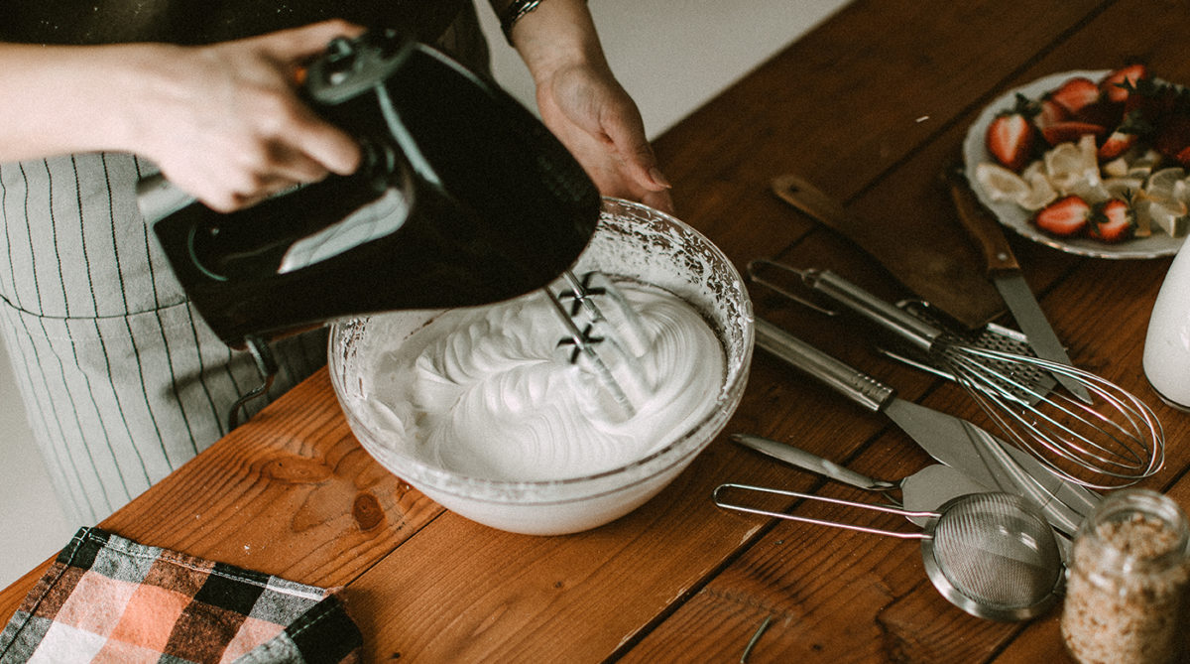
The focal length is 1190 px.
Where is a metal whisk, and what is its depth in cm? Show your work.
Position in the image: (1023, 401)
Endpoints: (767, 262), (1159, 468)
Span in pixels = √((1159 − 767)² + (468 − 262)²) = 443 px
Actual span ≈ 27.4 cm
Depth = focal length × actual span / span in pixels = 1190 × 27.4 / 443 = 73.6 cm
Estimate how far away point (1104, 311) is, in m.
0.789
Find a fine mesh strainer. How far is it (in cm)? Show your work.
Position in the image: (966, 550)
Endpoints: (719, 485), (1061, 576)
Span in pixels = √((1061 − 719)² + (576 − 485)²) = 354 px
Actual span ≈ 19.1 cm
Depth = focal length × actual span / span in pixels = 1190 × 19.1 / 354 = 64.2 cm
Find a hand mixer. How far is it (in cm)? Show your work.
Position in the image: (395, 212)
Endpoints: (171, 265), (573, 162)
Span in pixels = √((573 − 171)² + (265 − 162)²) = 415 px
Actual span ≈ 19.9 cm
Depth = focal length × actual span / span in pixels = 1190 × 19.9 / 415 = 57.1 cm
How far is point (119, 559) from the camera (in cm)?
70.2
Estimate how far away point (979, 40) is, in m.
0.992
